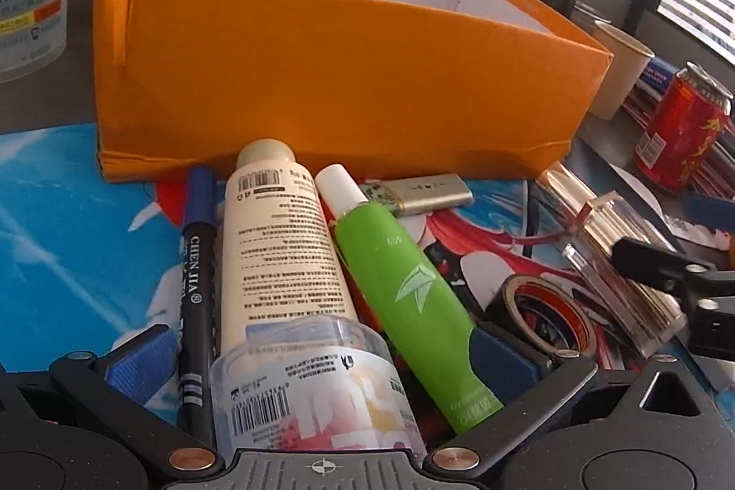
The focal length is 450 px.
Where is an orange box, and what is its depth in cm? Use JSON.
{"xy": [383, 59], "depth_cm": 19.8}
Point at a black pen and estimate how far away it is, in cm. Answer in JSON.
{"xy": [198, 323], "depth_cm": 15.3}
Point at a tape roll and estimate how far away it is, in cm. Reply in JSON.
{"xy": [547, 307], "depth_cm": 19.1}
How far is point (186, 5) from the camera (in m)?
0.16
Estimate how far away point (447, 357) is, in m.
0.16
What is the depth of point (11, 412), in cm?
6.2
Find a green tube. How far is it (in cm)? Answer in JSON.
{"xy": [416, 307], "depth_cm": 16.7}
